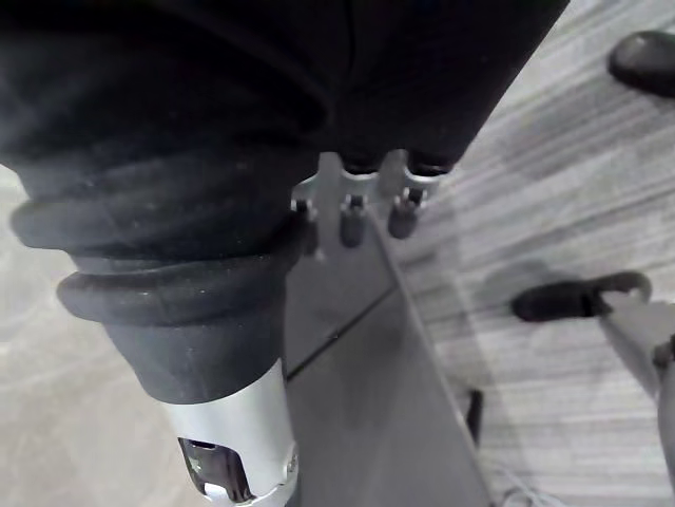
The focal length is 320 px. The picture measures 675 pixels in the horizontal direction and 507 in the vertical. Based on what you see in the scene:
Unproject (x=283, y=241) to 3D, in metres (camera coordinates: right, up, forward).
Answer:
(-0.009, 0.005, 0.063)

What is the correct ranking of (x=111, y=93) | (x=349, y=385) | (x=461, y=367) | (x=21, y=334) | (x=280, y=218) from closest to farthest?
1. (x=111, y=93)
2. (x=280, y=218)
3. (x=21, y=334)
4. (x=349, y=385)
5. (x=461, y=367)

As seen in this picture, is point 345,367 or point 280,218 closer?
point 280,218

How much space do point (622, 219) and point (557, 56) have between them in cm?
26.0

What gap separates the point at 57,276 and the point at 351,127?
162 mm

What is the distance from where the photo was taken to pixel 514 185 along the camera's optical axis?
52.9cm

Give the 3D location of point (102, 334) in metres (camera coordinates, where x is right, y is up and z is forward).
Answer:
(-0.114, -0.035, 0.161)

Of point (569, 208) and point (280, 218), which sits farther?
point (569, 208)

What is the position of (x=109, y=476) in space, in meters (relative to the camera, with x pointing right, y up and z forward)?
(-0.102, -0.099, 0.147)

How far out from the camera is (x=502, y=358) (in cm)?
62.6

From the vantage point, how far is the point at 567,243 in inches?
20.31

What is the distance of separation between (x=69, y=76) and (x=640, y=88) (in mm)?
639

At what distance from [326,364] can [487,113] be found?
24.3 cm

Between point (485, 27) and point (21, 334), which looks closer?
point (485, 27)

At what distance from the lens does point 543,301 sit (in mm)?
548

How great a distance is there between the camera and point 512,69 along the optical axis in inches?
2.50

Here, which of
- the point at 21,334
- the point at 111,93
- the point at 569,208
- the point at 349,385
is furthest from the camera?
the point at 569,208

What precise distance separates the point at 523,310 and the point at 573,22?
44.4 cm

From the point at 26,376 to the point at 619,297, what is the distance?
2.187 feet

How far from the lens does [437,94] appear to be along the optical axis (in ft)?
0.219

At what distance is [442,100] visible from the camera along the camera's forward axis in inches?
2.71

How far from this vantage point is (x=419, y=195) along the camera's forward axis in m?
0.149

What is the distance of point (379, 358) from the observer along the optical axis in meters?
0.355
